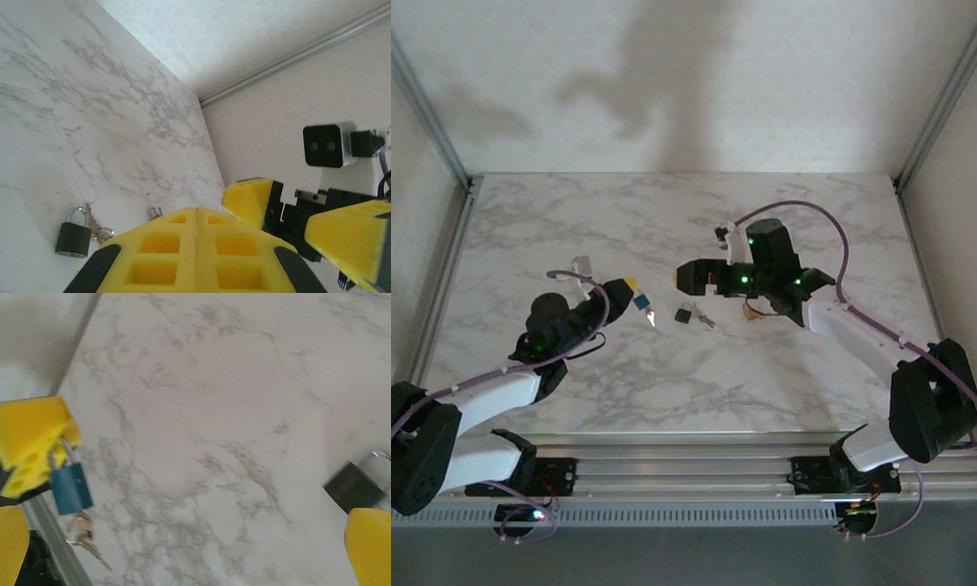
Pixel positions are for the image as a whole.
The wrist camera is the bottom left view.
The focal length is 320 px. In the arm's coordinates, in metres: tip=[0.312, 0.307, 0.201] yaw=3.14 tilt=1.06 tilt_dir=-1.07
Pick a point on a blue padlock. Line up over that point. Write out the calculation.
Blue padlock: at (70, 484)
Spot straight below the gripper: (365, 539)
Error right in the image ≈ -0.088 m
Error up in the image ≈ 0.024 m
Image right, in the arm's axes = (cos(yaw), sin(yaw)) = (cos(3.14), sin(3.14)) = (-1.000, 0.002)
Image up, in the arm's axes = (-sin(yaw), cos(yaw)) = (-0.002, -1.000)
Move = error right × image right + error up × image up = -0.088 × (-1.000, 0.002) + 0.024 × (-0.002, -1.000) = (0.088, -0.024) m
Target = tip + move = (0.312, 0.307) + (0.088, -0.024) = (0.400, 0.283) m
Distance to move = √(0.088² + (-0.024)²) = 0.091 m
Lined up to begin with (within 0.02 m)? 0.091 ≥ 0.02, so no
